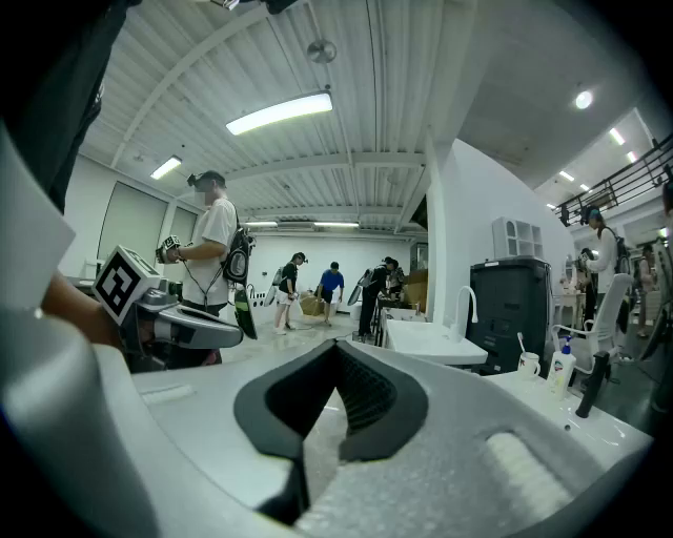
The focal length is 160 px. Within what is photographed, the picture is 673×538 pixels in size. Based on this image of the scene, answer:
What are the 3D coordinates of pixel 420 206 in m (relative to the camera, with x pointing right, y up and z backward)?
(1.692, 1.171, -2.901)

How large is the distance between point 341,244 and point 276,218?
79.31 inches

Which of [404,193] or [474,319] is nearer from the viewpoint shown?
[474,319]

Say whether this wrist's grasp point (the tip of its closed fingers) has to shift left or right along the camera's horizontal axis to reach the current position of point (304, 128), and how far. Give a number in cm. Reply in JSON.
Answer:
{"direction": "left", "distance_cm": 38.7}

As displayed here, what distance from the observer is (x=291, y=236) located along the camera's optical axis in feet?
15.198

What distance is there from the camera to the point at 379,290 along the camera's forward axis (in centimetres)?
270.5

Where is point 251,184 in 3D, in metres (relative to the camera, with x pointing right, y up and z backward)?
(-1.732, 1.634, -2.828)

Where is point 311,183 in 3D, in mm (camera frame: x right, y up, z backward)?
(-472, 1544, -2821)

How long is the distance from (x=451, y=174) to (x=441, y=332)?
144.5cm

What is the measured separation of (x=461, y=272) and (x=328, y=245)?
3.704 m

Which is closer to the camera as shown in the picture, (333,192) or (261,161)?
(261,161)

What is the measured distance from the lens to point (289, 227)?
14.402 feet

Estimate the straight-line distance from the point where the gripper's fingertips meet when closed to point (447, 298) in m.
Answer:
1.403

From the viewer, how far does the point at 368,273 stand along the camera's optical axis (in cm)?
276.1

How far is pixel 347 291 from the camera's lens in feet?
14.269

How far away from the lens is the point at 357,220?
152.86 inches

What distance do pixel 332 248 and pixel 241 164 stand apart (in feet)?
9.985

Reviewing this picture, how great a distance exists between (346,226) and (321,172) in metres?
1.816

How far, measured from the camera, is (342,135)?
1.659 meters

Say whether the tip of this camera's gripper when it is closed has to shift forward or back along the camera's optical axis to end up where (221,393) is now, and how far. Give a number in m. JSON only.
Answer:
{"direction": "back", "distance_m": 0.065}

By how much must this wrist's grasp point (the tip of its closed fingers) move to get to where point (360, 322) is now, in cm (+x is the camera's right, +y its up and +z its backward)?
(42.4, -97.3, -258.9)

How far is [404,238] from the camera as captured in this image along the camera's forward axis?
13.691 feet

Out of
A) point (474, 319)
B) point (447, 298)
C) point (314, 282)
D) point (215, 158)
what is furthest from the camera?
point (314, 282)

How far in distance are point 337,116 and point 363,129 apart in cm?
35.5

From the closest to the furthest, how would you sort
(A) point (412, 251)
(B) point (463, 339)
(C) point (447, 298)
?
(B) point (463, 339), (C) point (447, 298), (A) point (412, 251)

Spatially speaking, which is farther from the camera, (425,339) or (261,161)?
(261,161)

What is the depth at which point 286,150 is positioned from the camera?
1.962 m
